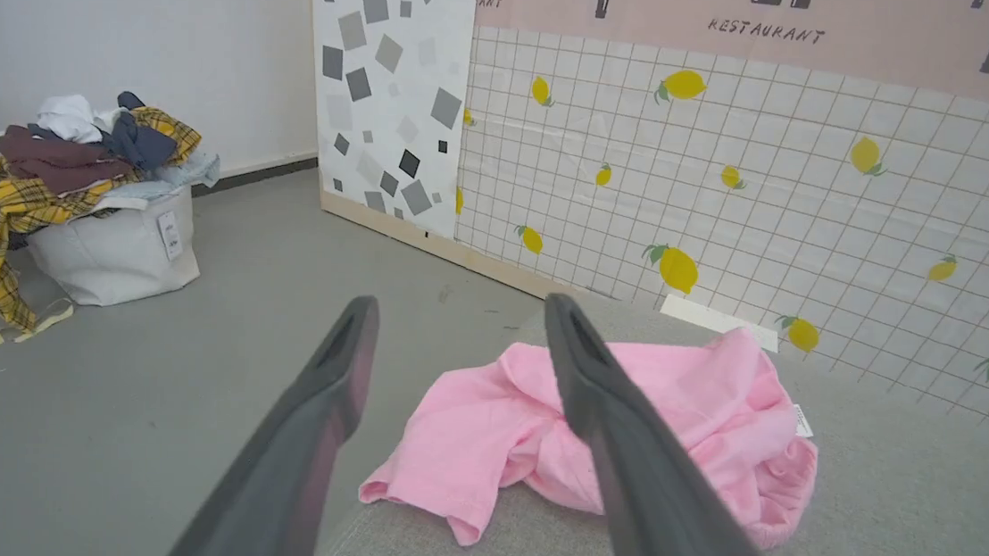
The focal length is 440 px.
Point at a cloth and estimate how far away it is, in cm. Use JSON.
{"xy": [70, 165], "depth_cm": 85.6}
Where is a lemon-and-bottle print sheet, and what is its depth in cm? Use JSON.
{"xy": [395, 15], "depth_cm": 107.5}
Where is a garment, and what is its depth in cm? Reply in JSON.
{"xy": [491, 439], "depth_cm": 30.0}
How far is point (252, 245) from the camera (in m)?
1.35
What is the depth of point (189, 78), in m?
1.44
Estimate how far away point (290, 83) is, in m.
1.73
